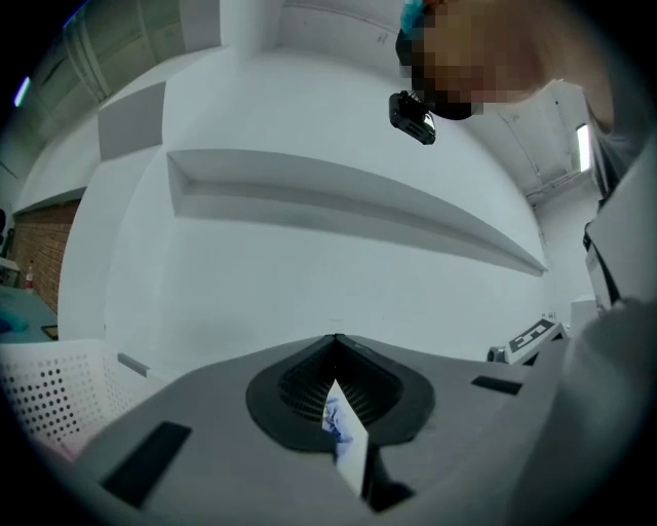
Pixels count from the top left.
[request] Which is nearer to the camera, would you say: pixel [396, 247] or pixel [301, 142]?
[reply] Pixel [301, 142], by the look of it.
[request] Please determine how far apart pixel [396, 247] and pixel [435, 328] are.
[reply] The distance is about 0.387 metres.
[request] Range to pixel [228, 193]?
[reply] Approximately 0.449 metres.
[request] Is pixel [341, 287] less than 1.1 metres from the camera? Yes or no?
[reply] Yes
